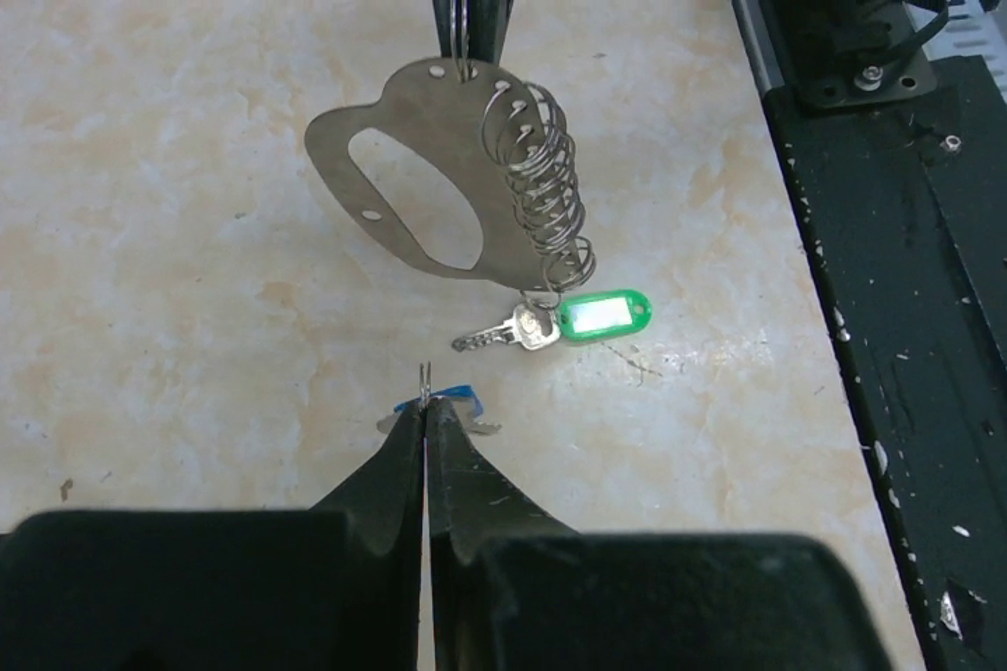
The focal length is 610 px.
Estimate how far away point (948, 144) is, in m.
0.31
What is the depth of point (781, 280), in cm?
30.3
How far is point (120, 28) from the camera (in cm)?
41.7
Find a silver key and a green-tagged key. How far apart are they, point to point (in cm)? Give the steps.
Silver key: pixel (529, 329), depth ≈ 29.1 cm
Green-tagged key: pixel (603, 315), depth ≈ 29.6 cm
Offset across the image ≈ 3.8 cm
Depth offset = 29.6 - 29.1 = 0.5 cm
Total distance = sqrt(offset across the image^2 + depth offset^2) = sqrt(3.8^2 + 0.5^2) = 3.8 cm
